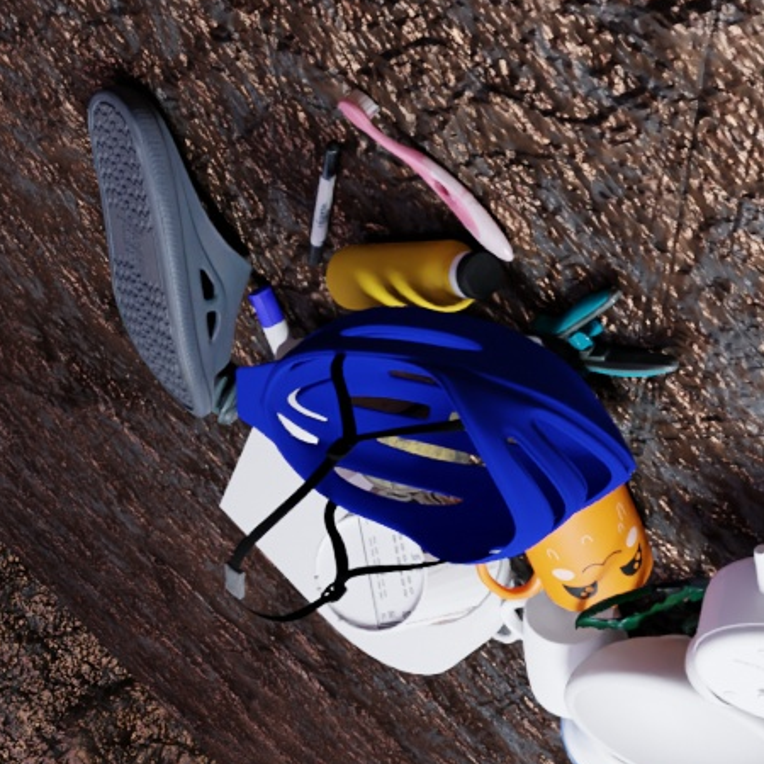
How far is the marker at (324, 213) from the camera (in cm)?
102.5
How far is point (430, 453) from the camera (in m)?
0.84
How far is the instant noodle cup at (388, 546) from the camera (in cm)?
114.1
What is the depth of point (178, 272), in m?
1.13
